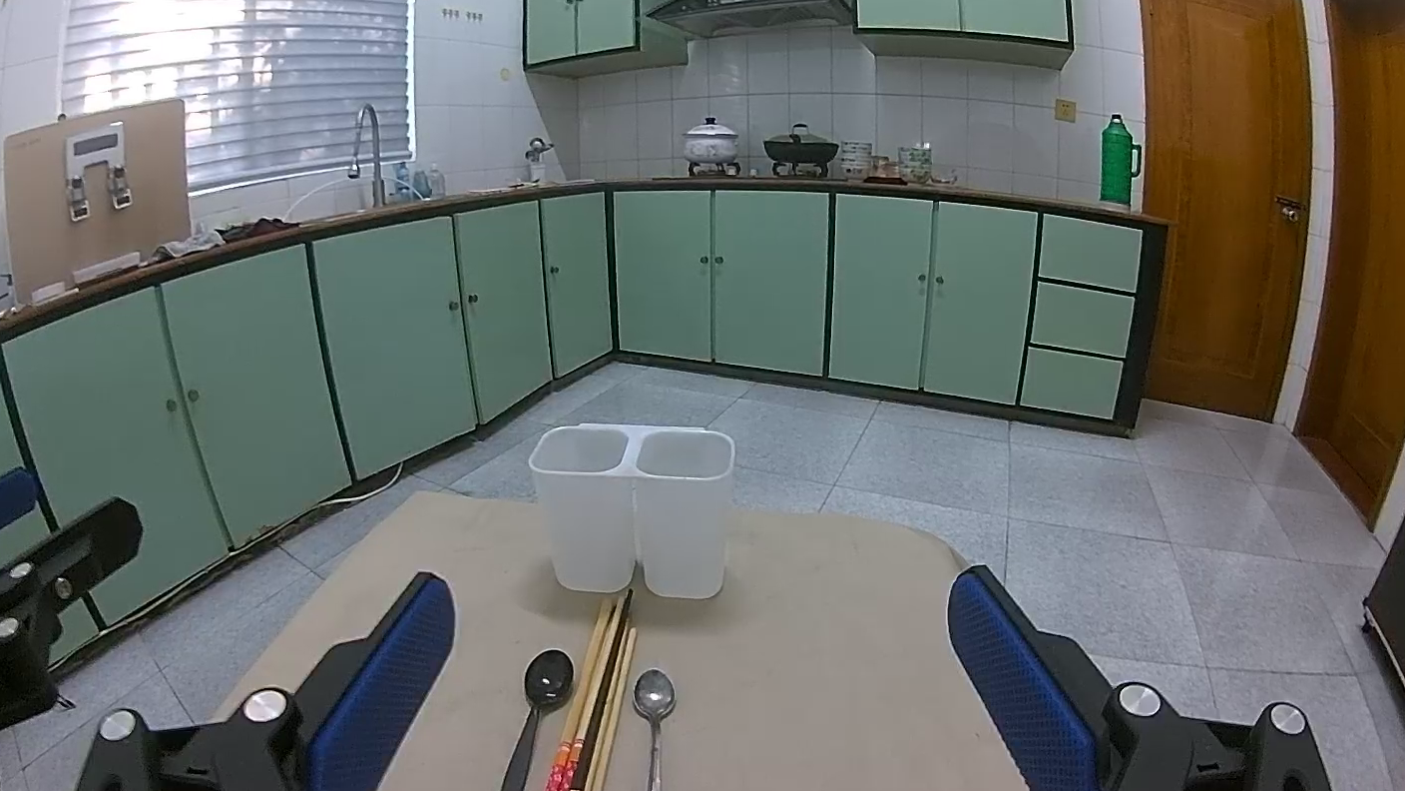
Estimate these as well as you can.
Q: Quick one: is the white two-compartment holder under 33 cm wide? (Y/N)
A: Y
